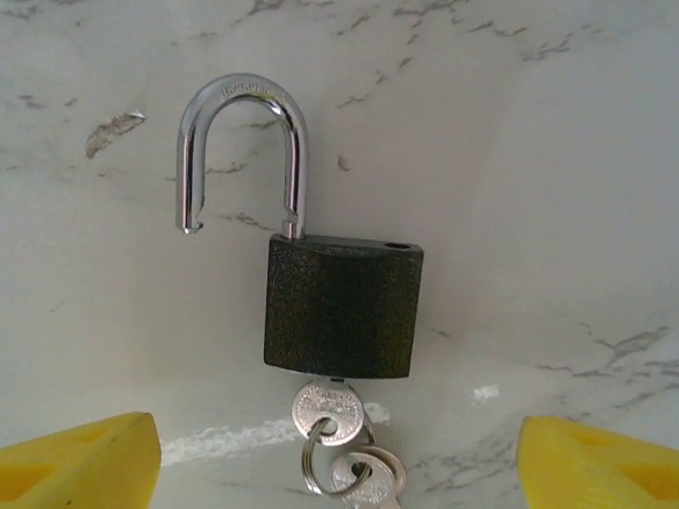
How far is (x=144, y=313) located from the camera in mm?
104

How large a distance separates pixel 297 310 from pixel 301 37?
0.185 ft

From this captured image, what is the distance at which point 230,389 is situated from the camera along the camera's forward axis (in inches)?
4.29

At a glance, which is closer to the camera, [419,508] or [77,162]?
[77,162]

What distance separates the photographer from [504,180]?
0.336 ft

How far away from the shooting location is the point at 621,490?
62mm

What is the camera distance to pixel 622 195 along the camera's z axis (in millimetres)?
105

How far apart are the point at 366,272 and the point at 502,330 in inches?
1.61

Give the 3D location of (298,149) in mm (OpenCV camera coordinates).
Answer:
(-9, -22, 96)

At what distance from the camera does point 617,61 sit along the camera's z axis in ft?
0.323

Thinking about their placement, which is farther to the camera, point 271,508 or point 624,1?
point 271,508

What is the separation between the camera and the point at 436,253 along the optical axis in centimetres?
10.5

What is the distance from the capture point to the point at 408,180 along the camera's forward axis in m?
0.101

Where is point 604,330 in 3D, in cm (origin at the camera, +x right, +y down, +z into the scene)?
(6.5, 1.9, 11.1)

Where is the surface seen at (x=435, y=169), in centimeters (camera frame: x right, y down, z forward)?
(2.1, -1.9, 10.1)

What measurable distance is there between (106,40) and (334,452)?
10.6 cm

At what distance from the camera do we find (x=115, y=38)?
92 mm

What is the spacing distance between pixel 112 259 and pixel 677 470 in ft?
0.366

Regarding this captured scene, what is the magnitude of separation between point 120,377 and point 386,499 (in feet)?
0.242

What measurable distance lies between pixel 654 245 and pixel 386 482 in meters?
0.087

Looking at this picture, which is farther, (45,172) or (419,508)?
(419,508)
